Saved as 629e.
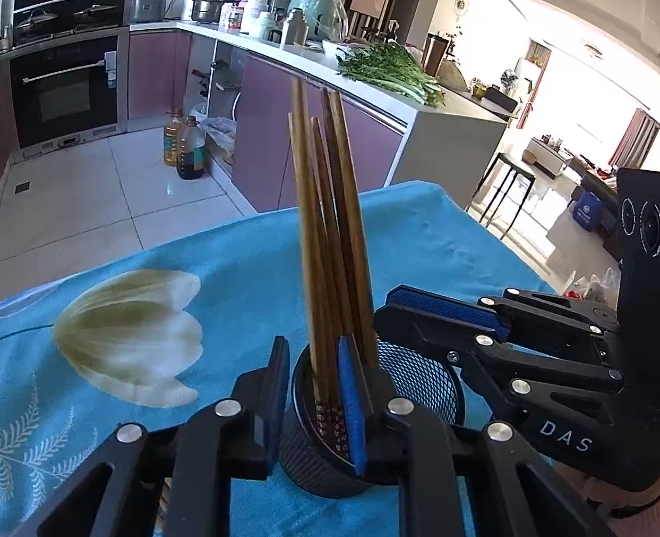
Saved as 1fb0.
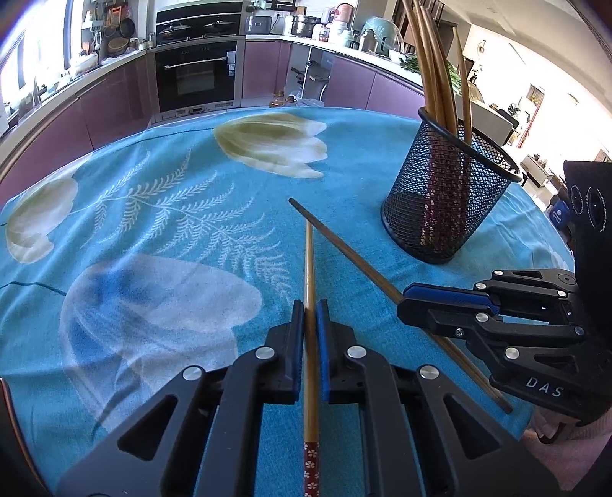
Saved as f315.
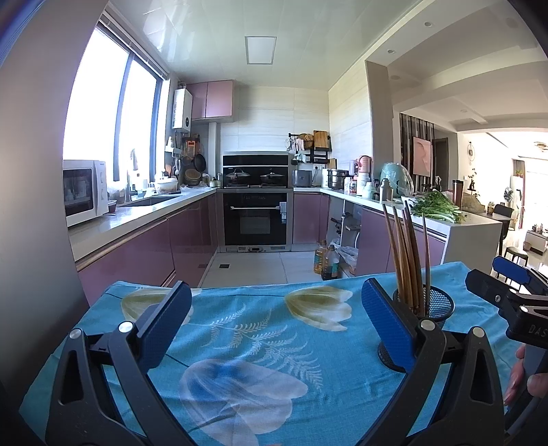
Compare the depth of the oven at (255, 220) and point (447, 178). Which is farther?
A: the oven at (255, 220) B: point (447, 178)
B: point (447, 178)
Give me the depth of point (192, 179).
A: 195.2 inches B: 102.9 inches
B: 102.9 inches
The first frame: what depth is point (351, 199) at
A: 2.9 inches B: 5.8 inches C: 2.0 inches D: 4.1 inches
B: 5.8 inches
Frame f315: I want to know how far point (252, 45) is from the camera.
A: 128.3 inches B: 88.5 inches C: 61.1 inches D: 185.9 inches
C: 61.1 inches
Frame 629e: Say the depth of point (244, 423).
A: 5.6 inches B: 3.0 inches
B: 3.0 inches
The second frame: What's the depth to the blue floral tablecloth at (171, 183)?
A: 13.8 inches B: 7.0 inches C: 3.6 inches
B: 7.0 inches
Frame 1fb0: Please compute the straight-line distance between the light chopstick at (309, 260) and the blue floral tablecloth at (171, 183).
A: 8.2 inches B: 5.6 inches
B: 5.6 inches
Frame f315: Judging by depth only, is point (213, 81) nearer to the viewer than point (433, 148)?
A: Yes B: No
A: Yes
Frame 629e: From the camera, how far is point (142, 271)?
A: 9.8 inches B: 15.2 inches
A: 9.8 inches
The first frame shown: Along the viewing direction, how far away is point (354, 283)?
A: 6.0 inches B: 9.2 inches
A: 6.0 inches
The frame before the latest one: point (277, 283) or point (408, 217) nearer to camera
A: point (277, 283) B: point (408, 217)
A: point (277, 283)
